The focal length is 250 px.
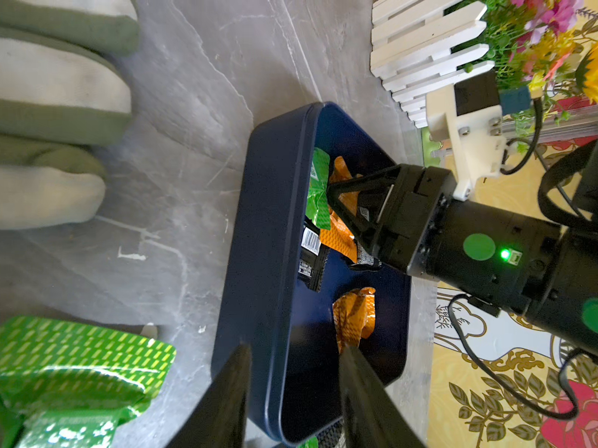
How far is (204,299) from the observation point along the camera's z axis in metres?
0.16

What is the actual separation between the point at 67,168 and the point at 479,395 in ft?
2.46

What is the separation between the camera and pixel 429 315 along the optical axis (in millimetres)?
540

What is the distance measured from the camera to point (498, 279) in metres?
0.15

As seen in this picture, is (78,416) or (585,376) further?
(585,376)

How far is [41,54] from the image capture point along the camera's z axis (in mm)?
91

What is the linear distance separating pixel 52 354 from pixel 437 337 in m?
0.71

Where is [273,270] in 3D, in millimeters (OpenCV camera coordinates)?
(-15, 24, 139)

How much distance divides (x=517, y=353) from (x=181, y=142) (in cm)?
70.7

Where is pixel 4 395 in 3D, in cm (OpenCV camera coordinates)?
(-10.6, 5.8, 8.8)

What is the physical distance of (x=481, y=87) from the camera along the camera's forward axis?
0.578 feet

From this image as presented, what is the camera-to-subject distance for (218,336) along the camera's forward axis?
16.0cm

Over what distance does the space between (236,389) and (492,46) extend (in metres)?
0.39

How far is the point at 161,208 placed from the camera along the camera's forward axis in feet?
0.45

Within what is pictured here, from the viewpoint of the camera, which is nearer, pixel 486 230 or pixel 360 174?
pixel 486 230

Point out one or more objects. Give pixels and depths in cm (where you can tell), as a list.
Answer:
- bright green packet (74,360): 10.7 cm
- black packet (309,263): 21.3 cm
- work glove (28,96): 8.9 cm
- orange packet (342,232)

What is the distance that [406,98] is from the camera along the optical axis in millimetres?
384

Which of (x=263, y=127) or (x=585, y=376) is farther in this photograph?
(x=585, y=376)
